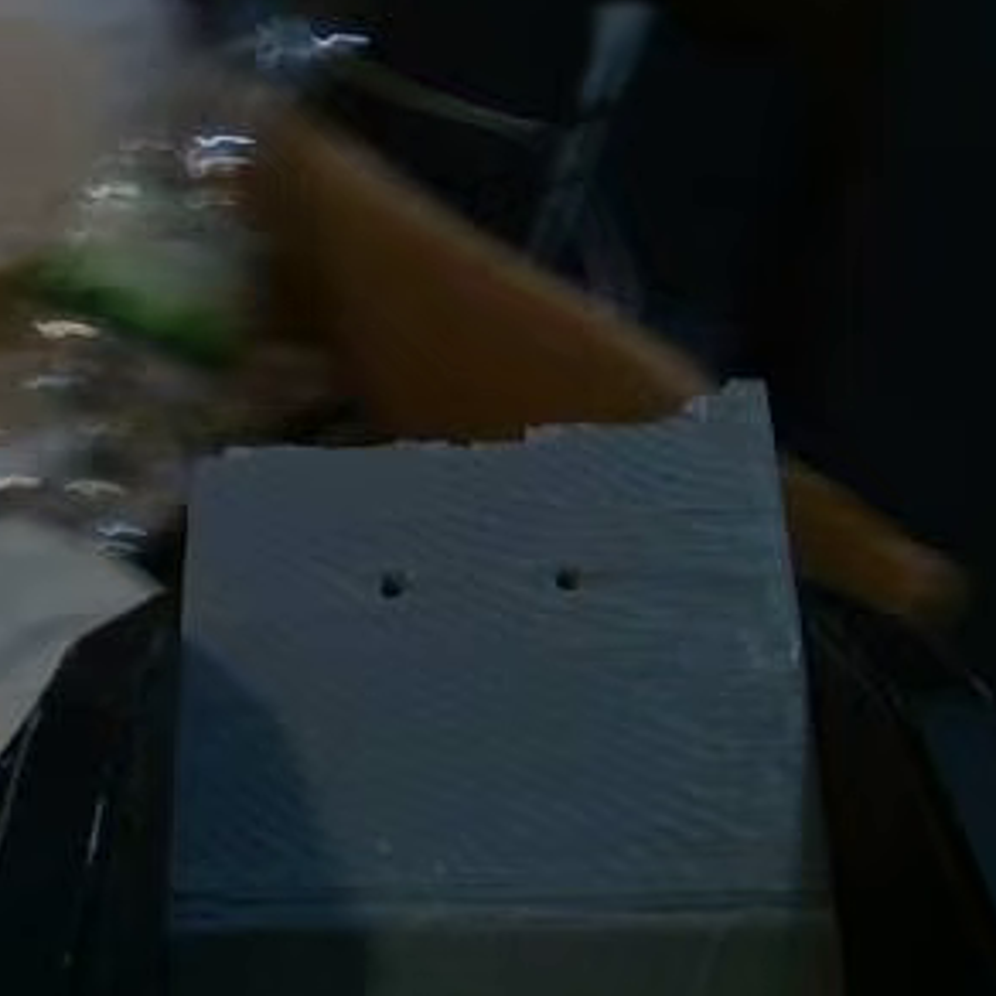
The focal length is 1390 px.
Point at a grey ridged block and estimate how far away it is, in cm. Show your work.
Location: (506, 929)
Endpoints: (179, 834), (817, 824)
Apparent size = √((817 − 179)² + (834 − 824)²) = 638 px
True size ≈ 4.1 cm
Distance = focal length × true size ÷ apparent size = 1390 × 4.1 ÷ 638 = 8.9 cm
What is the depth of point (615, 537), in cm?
10.2
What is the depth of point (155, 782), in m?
0.09
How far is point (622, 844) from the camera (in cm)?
8.9
